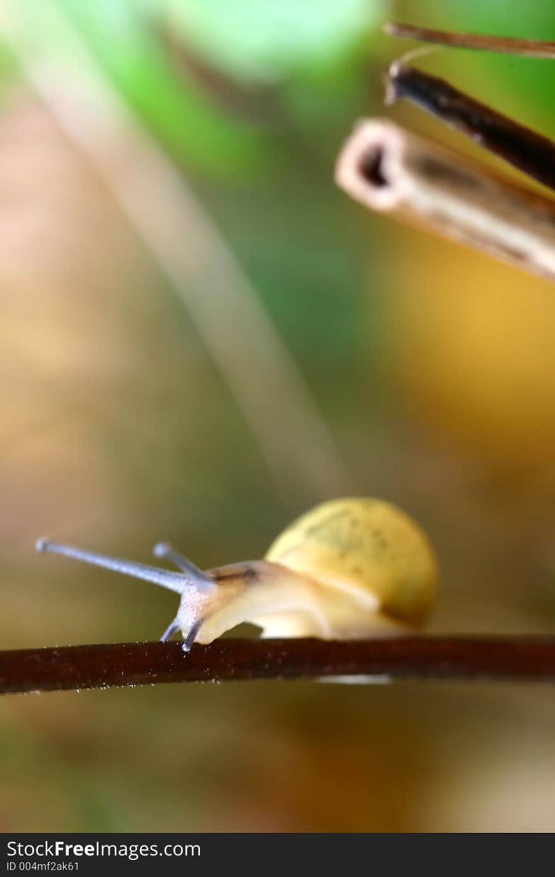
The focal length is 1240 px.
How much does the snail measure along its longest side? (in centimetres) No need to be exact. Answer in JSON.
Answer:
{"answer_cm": 3}
